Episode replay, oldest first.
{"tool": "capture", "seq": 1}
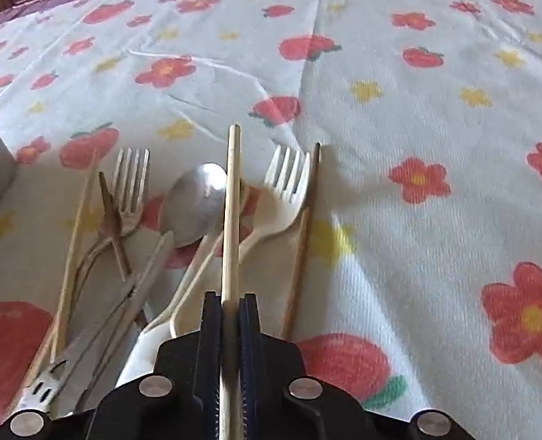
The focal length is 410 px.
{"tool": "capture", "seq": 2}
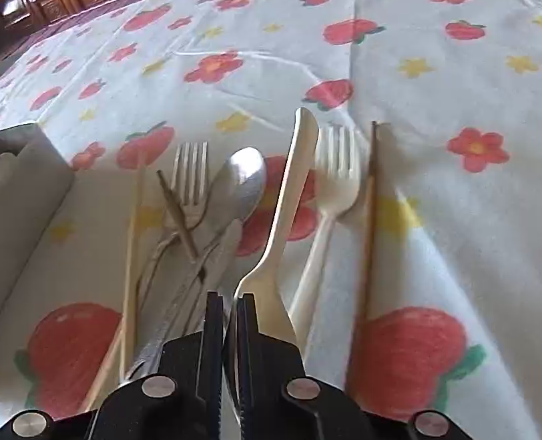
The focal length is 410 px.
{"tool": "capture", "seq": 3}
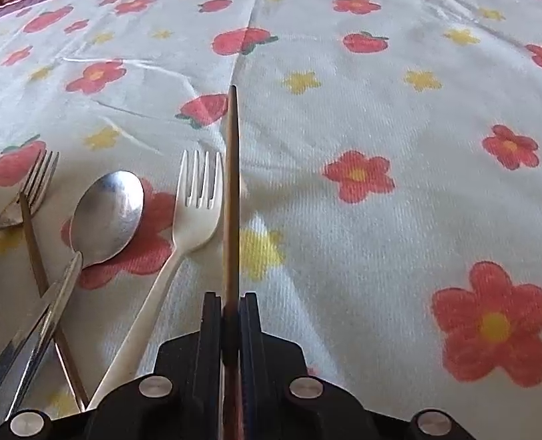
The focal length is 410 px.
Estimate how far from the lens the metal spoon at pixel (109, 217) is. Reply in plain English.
Along the camera's viewing axis, the metal spoon at pixel (109, 217) is 0.192 m out.
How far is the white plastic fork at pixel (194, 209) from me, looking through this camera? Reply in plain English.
In this image, the depth of the white plastic fork at pixel (194, 209) is roughly 0.196 m.
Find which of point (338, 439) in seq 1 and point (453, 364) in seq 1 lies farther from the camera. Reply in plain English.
Comparing point (338, 439) in seq 1 with point (453, 364) in seq 1, the object at greater depth is point (453, 364) in seq 1.
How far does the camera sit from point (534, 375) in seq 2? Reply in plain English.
From where the picture was taken, point (534, 375) in seq 2 is about 0.126 m away.
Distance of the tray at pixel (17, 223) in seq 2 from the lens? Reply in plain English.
The tray at pixel (17, 223) in seq 2 sits 0.244 m from the camera.
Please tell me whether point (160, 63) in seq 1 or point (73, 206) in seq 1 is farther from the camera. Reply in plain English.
Between point (160, 63) in seq 1 and point (73, 206) in seq 1, the object deeper in the scene is point (160, 63) in seq 1.
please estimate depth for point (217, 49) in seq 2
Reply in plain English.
The z-distance from the camera to point (217, 49) in seq 2 is 0.374 m.
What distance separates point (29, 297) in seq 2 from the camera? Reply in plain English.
The z-distance from the camera to point (29, 297) in seq 2 is 0.230 m.
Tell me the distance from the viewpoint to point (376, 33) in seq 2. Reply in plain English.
The camera is separated from point (376, 33) in seq 2 by 0.311 m.
